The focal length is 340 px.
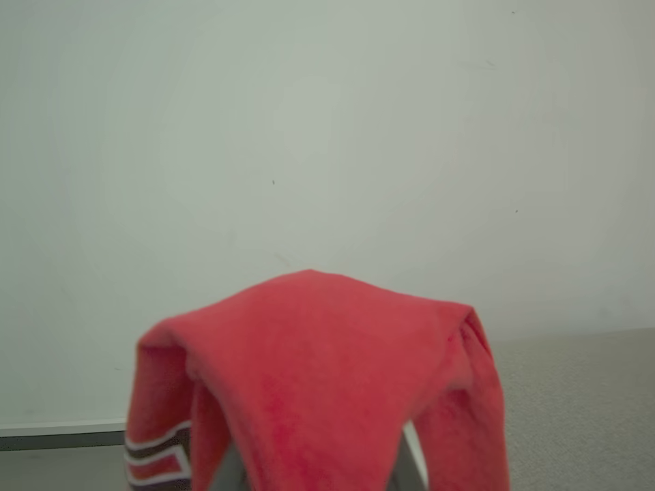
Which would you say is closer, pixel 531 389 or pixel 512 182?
pixel 531 389

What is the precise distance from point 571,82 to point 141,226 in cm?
93.3

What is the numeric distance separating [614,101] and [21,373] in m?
1.413

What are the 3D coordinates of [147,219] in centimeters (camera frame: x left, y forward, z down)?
(34.4, 63.7, -5.0)

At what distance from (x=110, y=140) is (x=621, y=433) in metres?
0.839

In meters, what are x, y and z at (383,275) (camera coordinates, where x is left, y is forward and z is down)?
(-0.125, 0.745, 0.069)

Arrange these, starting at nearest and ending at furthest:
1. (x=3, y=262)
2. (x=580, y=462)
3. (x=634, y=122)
(x=580, y=462) → (x=3, y=262) → (x=634, y=122)

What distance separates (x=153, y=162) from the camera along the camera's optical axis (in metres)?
0.619

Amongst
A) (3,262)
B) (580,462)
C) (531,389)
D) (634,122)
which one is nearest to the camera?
(580,462)

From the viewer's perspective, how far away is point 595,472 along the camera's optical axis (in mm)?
274

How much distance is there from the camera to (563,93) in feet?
2.363

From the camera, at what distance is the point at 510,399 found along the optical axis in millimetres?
375

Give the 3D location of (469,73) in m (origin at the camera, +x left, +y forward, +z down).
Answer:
(-0.281, 0.680, -0.339)

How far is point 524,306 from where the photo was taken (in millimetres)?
825

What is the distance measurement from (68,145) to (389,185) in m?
0.599

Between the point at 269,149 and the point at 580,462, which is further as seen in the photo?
the point at 269,149

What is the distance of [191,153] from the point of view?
0.627 meters

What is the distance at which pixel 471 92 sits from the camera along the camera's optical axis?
0.688m

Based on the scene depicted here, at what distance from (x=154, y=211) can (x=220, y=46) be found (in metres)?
0.317

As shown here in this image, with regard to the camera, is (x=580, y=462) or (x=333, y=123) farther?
(x=333, y=123)

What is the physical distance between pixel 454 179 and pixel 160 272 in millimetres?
637

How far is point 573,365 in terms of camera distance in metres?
0.444

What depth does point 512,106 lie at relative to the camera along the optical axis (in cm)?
70.8
